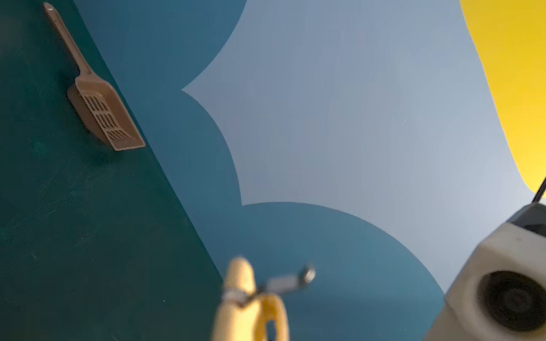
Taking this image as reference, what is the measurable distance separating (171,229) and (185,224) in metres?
0.045

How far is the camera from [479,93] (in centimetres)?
57.6

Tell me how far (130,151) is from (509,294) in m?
0.520

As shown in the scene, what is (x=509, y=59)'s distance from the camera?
564 millimetres

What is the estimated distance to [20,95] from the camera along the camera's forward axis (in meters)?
0.405

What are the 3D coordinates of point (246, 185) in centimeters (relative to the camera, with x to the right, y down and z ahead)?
(-4.8, 2.9, 65.4)

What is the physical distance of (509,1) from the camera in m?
0.556

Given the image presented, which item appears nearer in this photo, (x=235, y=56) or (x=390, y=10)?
(x=390, y=10)

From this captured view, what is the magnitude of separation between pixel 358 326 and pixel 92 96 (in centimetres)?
55.4

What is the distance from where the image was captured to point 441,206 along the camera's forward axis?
0.602m

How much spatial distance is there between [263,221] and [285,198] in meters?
0.057

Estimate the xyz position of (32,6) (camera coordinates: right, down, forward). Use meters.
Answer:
(-0.310, -0.193, 0.504)

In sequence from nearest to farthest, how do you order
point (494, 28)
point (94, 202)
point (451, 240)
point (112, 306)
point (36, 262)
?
point (36, 262) → point (112, 306) → point (94, 202) → point (494, 28) → point (451, 240)

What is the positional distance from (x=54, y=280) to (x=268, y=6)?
18.78 inches

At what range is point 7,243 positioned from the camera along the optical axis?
304mm

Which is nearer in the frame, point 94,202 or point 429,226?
point 94,202

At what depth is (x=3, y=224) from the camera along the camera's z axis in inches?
12.22

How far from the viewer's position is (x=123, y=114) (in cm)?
54.3

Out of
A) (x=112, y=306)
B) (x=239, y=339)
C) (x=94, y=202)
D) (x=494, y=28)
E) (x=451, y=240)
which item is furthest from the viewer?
(x=451, y=240)

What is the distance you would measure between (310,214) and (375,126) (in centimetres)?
17.0

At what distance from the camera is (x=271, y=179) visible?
0.646 meters

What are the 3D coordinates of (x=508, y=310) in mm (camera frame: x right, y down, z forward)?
(77, 43, 117)

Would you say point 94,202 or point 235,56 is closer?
point 94,202
